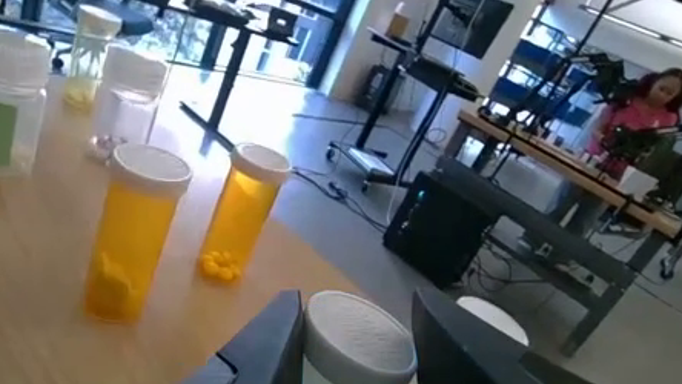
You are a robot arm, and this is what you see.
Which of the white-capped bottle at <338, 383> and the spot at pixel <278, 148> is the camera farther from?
the spot at pixel <278, 148>

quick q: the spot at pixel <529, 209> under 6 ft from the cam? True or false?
false

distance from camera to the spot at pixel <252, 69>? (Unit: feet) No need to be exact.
around 16 ft

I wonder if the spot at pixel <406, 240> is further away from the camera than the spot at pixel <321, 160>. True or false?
false

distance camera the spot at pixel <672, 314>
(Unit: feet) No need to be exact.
around 13 ft

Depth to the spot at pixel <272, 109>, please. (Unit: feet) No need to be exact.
around 14 ft

